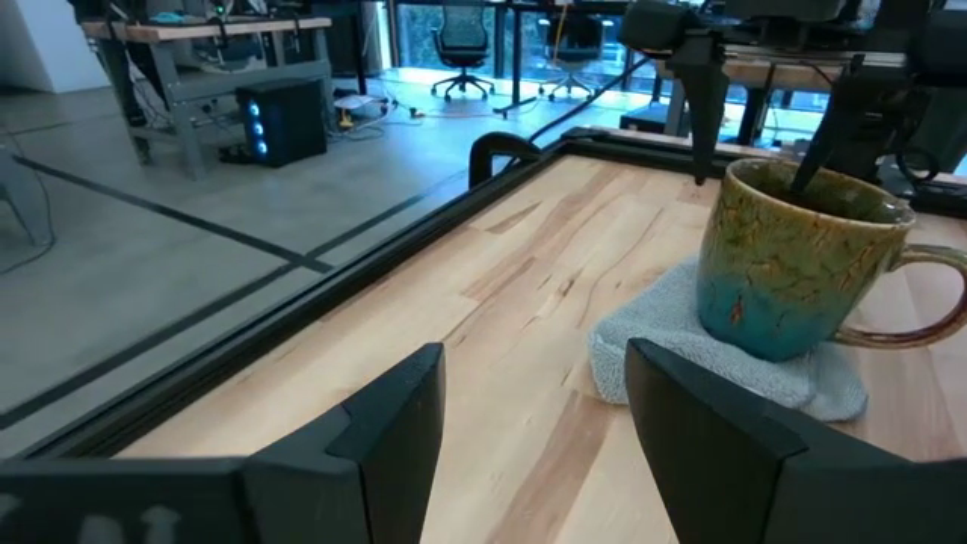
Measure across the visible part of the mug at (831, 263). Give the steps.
True span ≈ 11.0 cm
Edges: (831, 171), (831, 340)
Span in pixels = 340 − 171 = 169 px
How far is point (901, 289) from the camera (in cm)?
41.6
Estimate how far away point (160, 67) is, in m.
2.424
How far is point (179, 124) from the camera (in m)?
2.548
